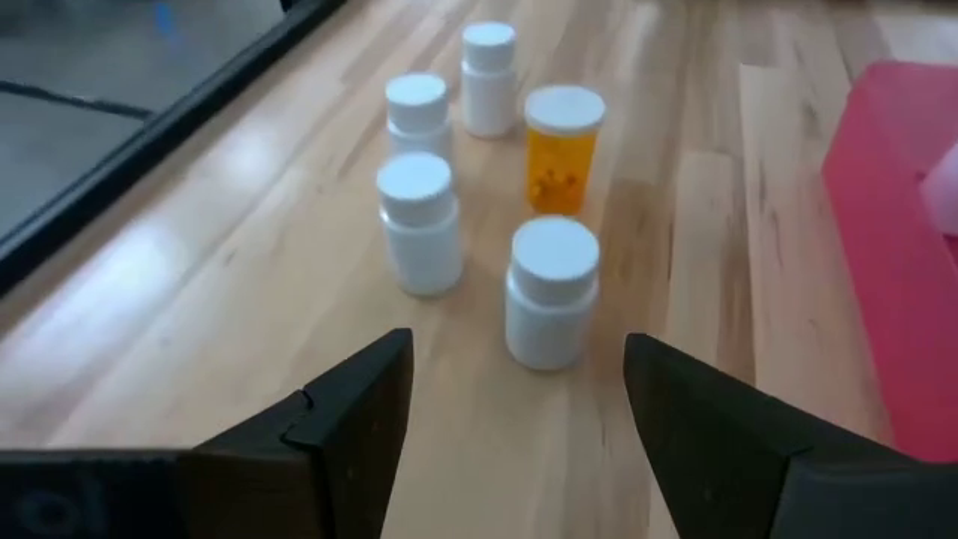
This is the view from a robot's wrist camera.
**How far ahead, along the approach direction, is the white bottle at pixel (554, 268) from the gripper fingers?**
Around 0.083 meters.

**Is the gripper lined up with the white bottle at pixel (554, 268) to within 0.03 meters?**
Yes.

